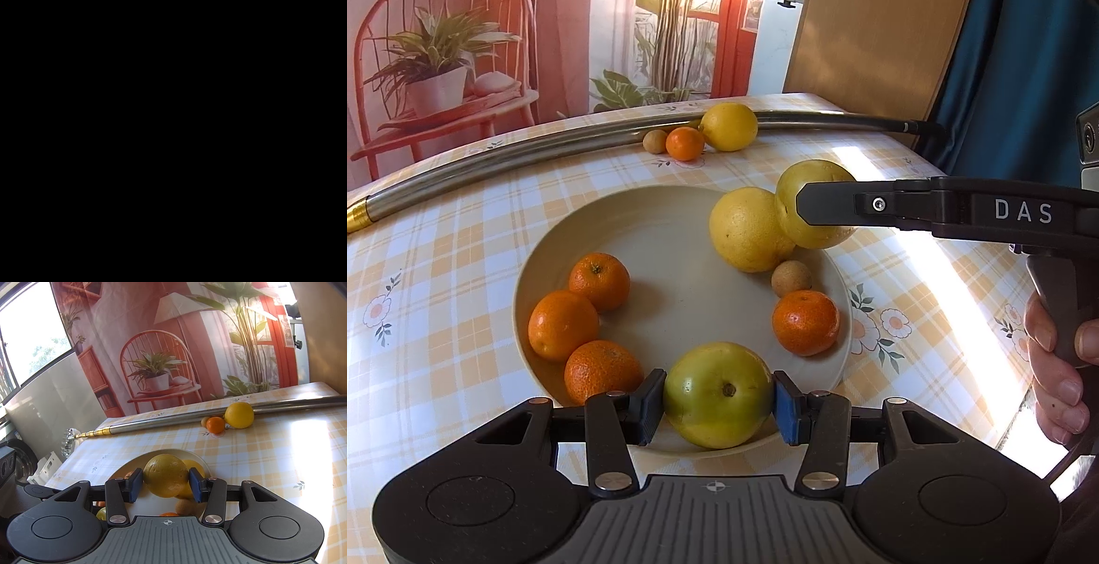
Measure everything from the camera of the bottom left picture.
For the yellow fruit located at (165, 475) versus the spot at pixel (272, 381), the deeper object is the spot at pixel (272, 381).
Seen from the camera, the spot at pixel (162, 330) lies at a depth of 65.3 cm.
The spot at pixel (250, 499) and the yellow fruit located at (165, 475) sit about 7.7 cm from each other.
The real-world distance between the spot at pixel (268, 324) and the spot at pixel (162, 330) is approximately 48.8 cm.
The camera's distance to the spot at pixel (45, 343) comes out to 117.9 cm.
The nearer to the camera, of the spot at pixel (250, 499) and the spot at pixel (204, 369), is the spot at pixel (250, 499).
